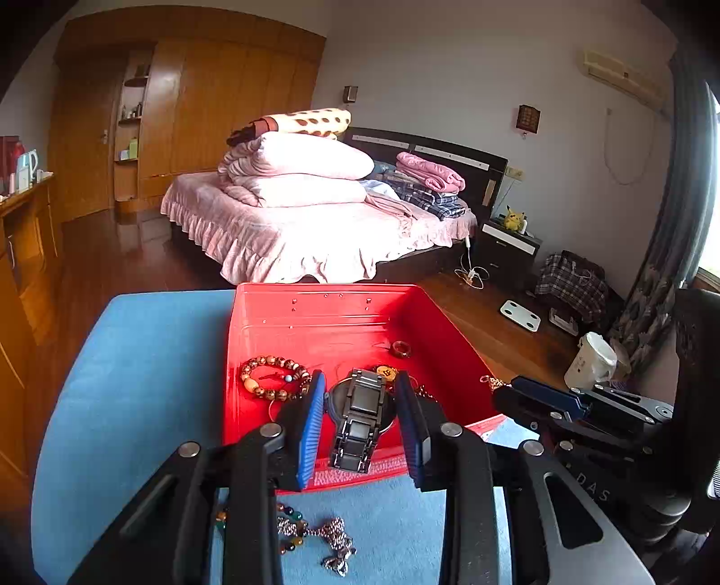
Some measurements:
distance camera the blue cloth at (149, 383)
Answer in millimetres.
232 mm
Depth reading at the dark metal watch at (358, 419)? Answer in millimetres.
99 mm
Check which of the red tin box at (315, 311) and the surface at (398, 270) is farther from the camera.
the surface at (398, 270)
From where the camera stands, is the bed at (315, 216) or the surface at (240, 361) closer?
the surface at (240, 361)
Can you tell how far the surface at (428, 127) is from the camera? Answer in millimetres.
2296 mm
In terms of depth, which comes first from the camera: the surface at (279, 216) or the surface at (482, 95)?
the surface at (279, 216)
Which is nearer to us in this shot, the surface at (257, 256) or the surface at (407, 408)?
the surface at (407, 408)
